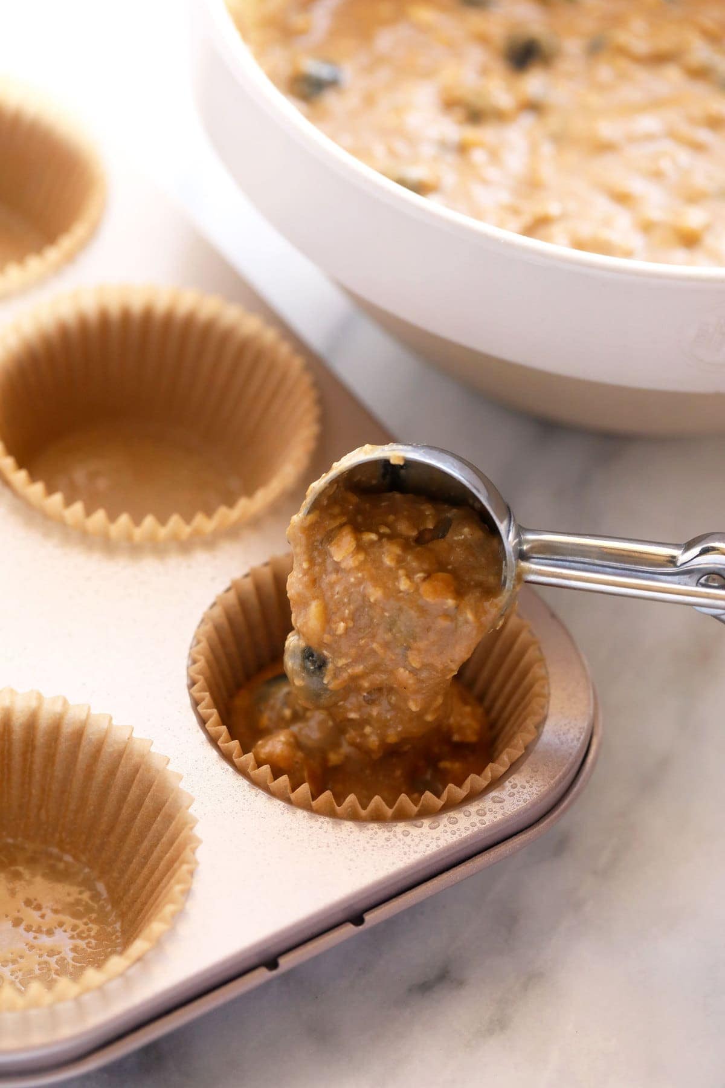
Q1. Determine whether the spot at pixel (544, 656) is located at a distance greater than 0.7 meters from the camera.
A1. No.

